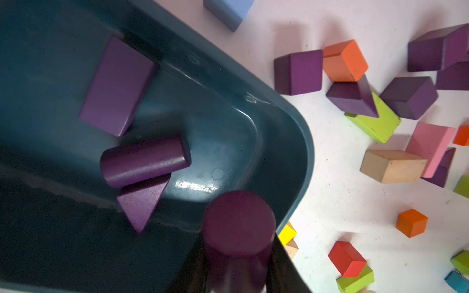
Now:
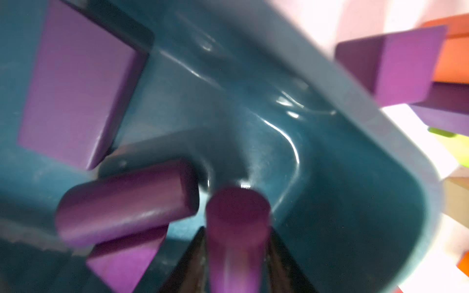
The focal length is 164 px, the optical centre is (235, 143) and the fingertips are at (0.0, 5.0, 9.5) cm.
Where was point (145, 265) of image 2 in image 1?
[155, 199]
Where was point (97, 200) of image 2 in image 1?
[126, 153]
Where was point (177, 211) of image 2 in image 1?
[178, 163]
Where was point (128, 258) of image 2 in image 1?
[144, 194]
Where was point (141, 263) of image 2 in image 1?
[152, 198]
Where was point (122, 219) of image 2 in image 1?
[142, 166]
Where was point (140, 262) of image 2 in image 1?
[152, 197]
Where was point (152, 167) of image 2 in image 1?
[161, 135]
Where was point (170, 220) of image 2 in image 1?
[173, 170]
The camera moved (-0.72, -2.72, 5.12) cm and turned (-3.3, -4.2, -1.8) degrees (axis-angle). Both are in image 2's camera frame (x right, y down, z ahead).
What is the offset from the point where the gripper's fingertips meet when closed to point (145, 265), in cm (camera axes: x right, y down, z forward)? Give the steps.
In image 1: (155, 199)
Lens distortion: small
Corrected for the turn = (155, 199) rotated by (3.3, 4.2, 1.8) degrees = (169, 185)
Disparity in y = 185 - 265 = -80 px
Pixels from centre = 185 - 143 = 42 px
Depth = (focal length · move down - pixels from centre · move ahead) / disparity = (164 · (-2.72) - 42 · 5.12) / (-80) = (-446.08 - 215.04) / (-80) = -661.12 / (-80) = 8.3 cm
Right of the camera ≈ -4.5 cm
Down from the camera ≈ 5.7 cm
Offset = (right, down, depth) - fingertips = (-4.5, 5.7, 8.3) - (0.0, 5.0, 9.5) = (-4.5, 0.7, -1.2) cm
Between the fingers? maybe
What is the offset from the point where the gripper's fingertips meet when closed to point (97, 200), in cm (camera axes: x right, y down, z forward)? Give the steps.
In image 1: (126, 153)
Lens distortion: small
Corrected for the turn = (126, 153) rotated by (3.3, 4.2, 1.8) degrees = (143, 140)
Disparity in y = 140 - 200 = -60 px
Pixels from centre = 140 - 143 = -3 px
Depth = (focal length · move down - pixels from centre · move ahead) / disparity = (164 · (-2.72) - (-3) · 5.12) / (-60) = (-446.08 - (-15.36)) / (-60) = -430.72 / (-60) = 7.2 cm
Right of the camera ≈ -6.0 cm
Down from the camera ≈ 2.3 cm
Offset = (right, down, depth) - fingertips = (-6.0, 2.3, 7.2) - (0.0, 5.0, 9.5) = (-6.0, -2.7, -2.3) cm
Between the fingers? no
